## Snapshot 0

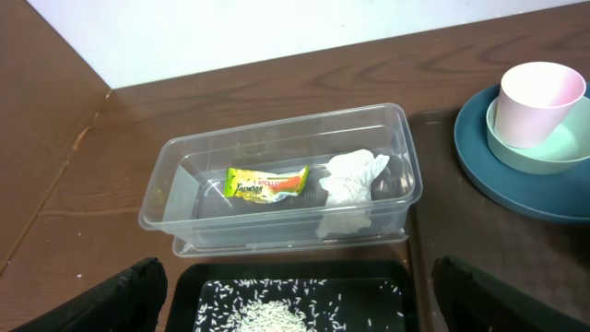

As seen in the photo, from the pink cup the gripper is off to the left.
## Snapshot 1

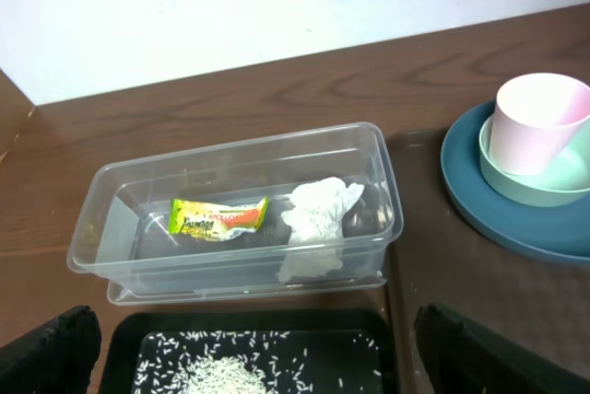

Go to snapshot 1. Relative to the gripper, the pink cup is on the right.
